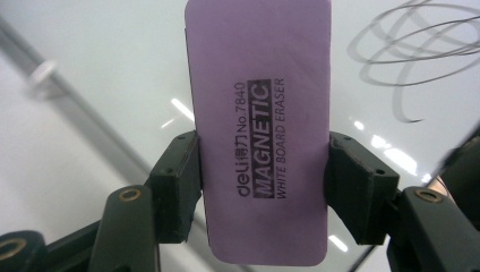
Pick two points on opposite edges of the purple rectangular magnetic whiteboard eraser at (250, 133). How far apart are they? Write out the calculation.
Physical size ~ 4.7 cm
Edges: (198, 133), (327, 133)
Size in pixels = 327 - 198 = 129 px
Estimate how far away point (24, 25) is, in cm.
22.1
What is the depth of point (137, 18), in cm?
20.0
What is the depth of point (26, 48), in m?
0.22
